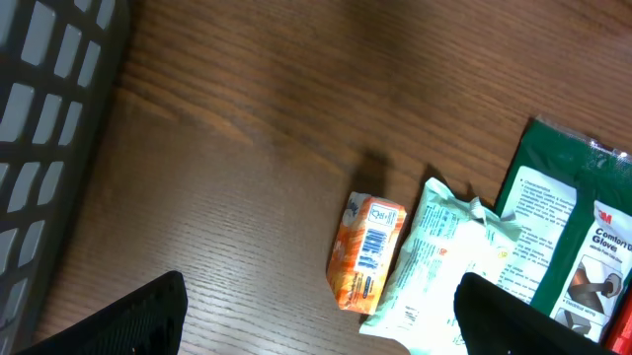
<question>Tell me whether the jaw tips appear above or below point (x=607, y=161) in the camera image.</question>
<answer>below</answer>
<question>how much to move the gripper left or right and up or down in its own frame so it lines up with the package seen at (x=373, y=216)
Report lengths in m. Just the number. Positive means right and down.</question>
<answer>0.035, 0.040</answer>
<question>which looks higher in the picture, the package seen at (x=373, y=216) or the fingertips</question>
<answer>the package seen at (x=373, y=216)</answer>
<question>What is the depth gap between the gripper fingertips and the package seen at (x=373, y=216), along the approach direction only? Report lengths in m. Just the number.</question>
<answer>0.101</answer>
